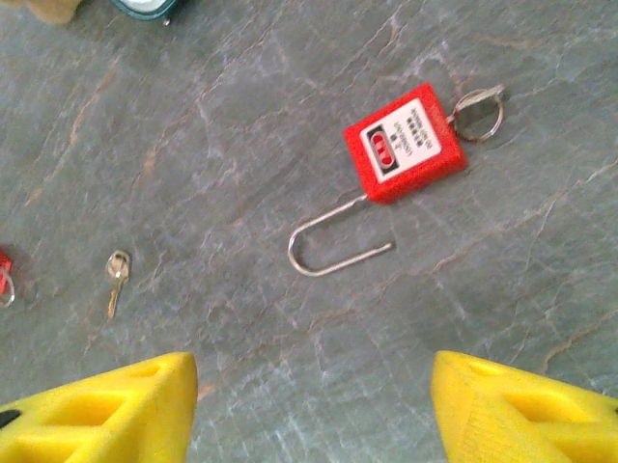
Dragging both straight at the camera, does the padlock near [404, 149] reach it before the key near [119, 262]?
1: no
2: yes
2
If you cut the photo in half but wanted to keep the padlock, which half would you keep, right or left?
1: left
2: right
2
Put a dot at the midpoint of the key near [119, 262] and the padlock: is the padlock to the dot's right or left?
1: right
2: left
1
